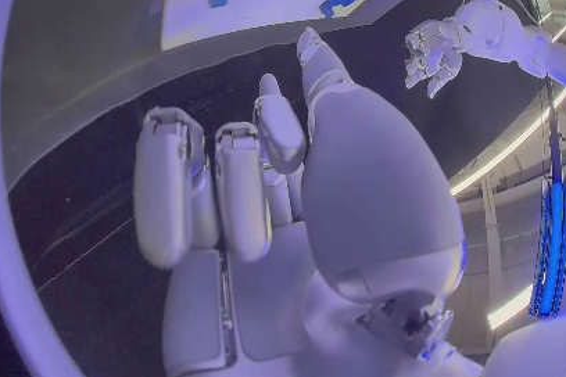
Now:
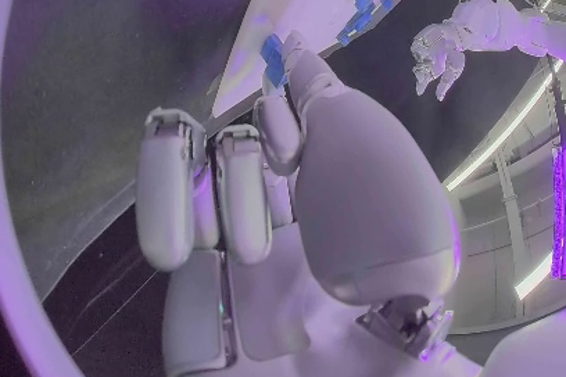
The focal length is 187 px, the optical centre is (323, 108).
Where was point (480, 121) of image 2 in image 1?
[471, 140]
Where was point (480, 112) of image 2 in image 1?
[471, 132]
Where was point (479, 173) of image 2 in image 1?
[464, 196]
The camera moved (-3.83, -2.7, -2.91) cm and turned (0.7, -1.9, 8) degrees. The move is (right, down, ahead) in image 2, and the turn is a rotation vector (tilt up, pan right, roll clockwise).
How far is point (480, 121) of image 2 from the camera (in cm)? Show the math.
Same point in image 1: (471, 140)
Lens distortion: too large to triangulate
Depth ≈ 109.6 cm
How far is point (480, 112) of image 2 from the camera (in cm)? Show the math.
Same point in image 1: (471, 132)
Lens distortion: too large to triangulate
Depth ≈ 108.5 cm
